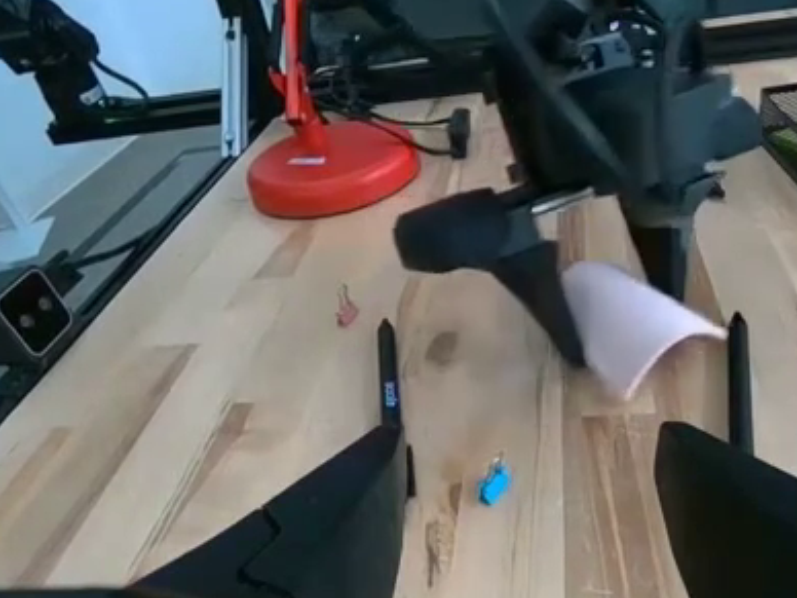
How far to go forward till I'm level with the blue clip at (494, 481)? Answer in a sentence.
Answer: Along the gripper's pointing direction, the blue clip at (494, 481) lies ahead of the fingertips by 153 mm.
in the cam frame, jaws up or down toward the blue clip at (494, 481)
Answer in a sentence.
Answer: In the camera picture, the vertical way to aim at the blue clip at (494, 481) is down.
Work out how far left or right the blue clip at (494, 481) is from the claw. Answer in a sentence.
Answer: With respect to the gripper tips, the lateral displacement of the blue clip at (494, 481) is 7 mm left.
